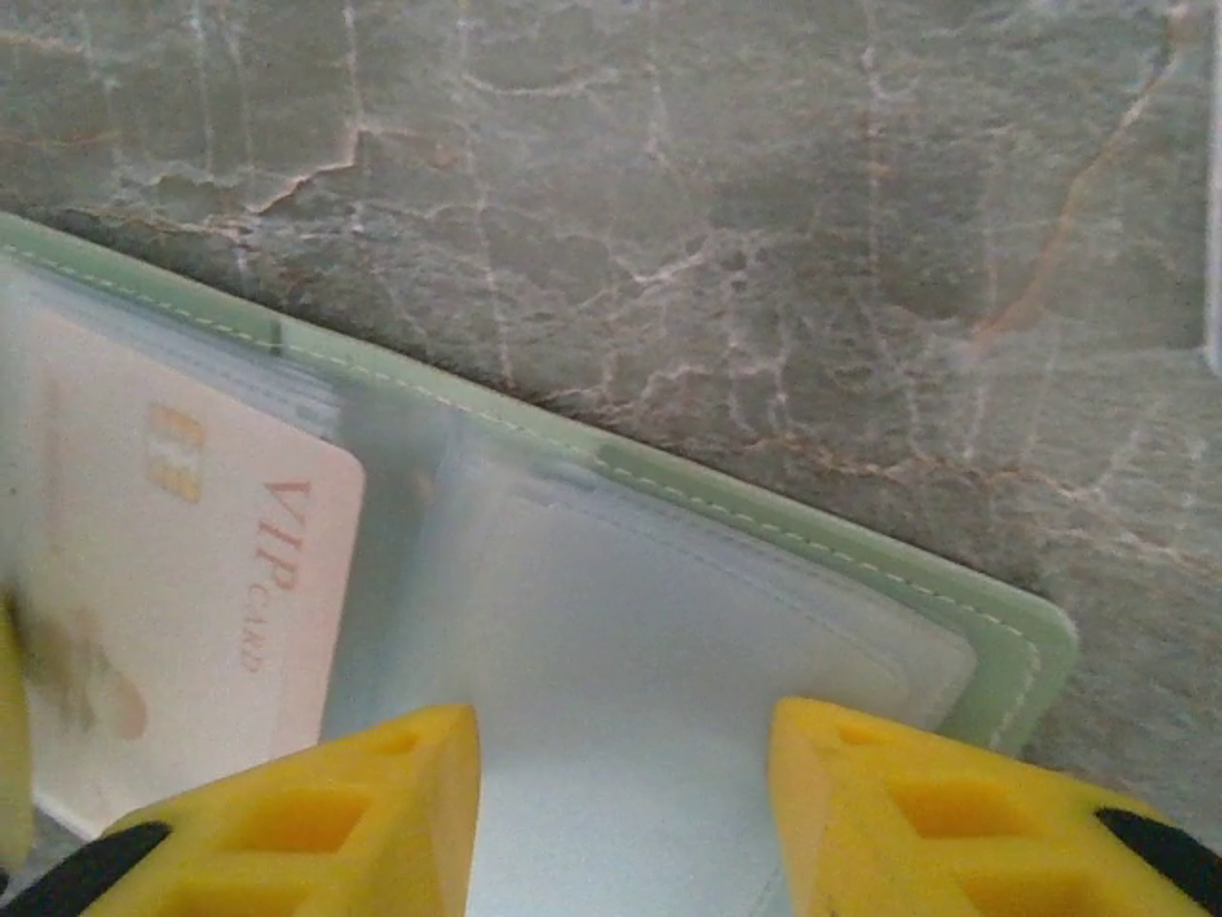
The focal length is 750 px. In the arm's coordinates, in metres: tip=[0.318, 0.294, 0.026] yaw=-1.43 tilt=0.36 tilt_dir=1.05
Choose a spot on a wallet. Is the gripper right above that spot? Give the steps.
Wallet: pixel (841, 553)
Going straight down, the gripper lands at: (632, 711)
Offset right in the picture ≈ 0.025 m
Offset up in the picture ≈ 0.024 m
Picture right, in the arm's axes = (cos(yaw), sin(yaw)) = (cos(-1.43), sin(-1.43)) = (0.140, -0.990)
Picture up, in the arm's axes = (-sin(yaw), cos(yaw)) = (0.990, 0.140)
Move = offset right × picture right + offset up × picture up = 0.025 × (0.140, -0.990) + 0.024 × (0.990, 0.140) = (0.027, -0.021) m
Target = tip + move = (0.318, 0.294) + (0.027, -0.021) = (0.345, 0.273) m
Distance to move = √(0.027² + (-0.021)²) = 0.034 m
Lined up (within 0.02 m)? 0.034 ≥ 0.02, so no
